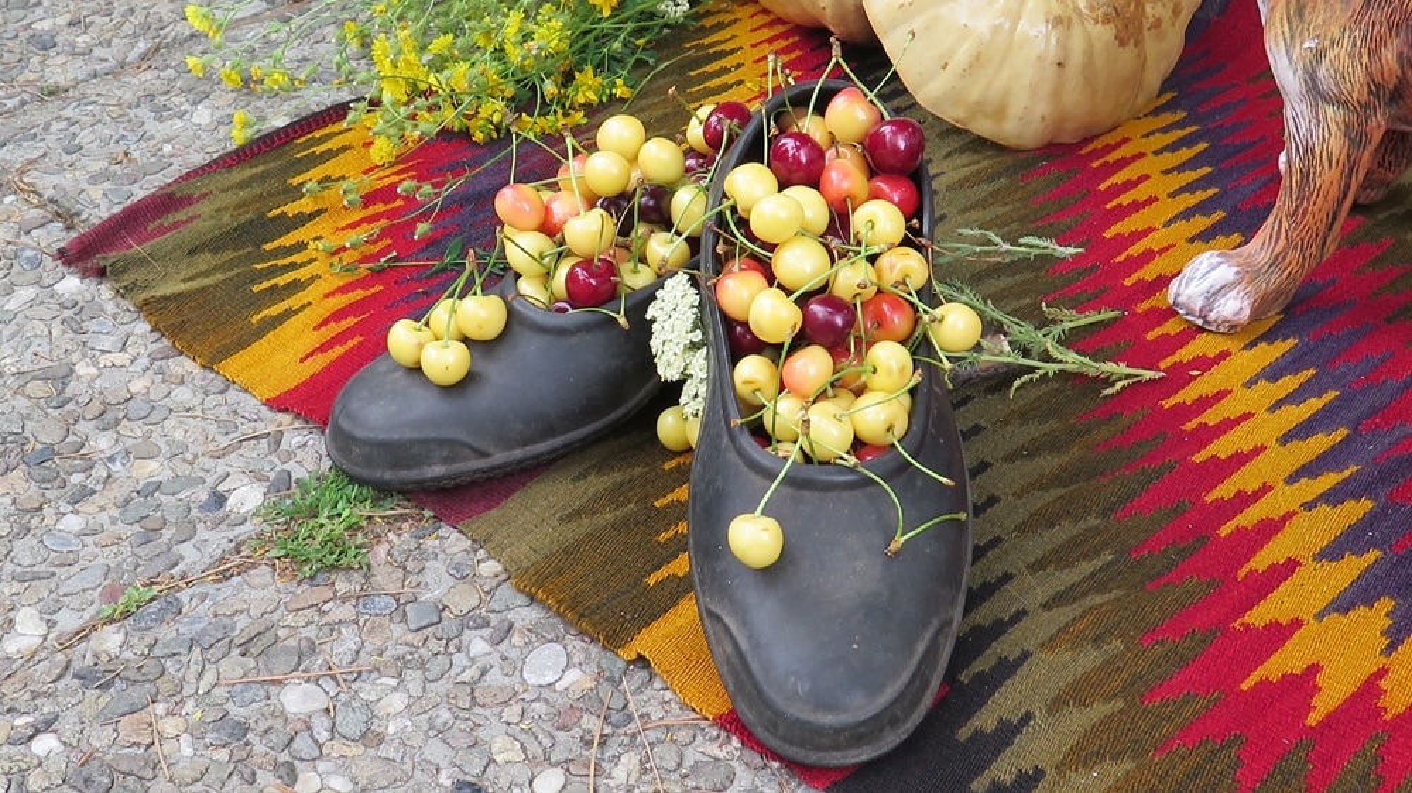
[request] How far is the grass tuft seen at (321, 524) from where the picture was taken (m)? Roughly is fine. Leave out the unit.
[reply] 0.85
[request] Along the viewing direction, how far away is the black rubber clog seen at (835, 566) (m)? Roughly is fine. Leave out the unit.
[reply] 0.73
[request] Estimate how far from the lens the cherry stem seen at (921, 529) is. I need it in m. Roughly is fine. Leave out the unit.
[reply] 0.74
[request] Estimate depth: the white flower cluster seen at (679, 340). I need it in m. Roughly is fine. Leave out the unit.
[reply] 0.79
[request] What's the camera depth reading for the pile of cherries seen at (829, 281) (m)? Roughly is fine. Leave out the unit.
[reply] 0.77
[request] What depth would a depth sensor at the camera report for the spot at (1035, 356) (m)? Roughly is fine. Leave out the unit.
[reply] 0.91
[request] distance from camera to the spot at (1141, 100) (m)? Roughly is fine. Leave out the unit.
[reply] 1.08
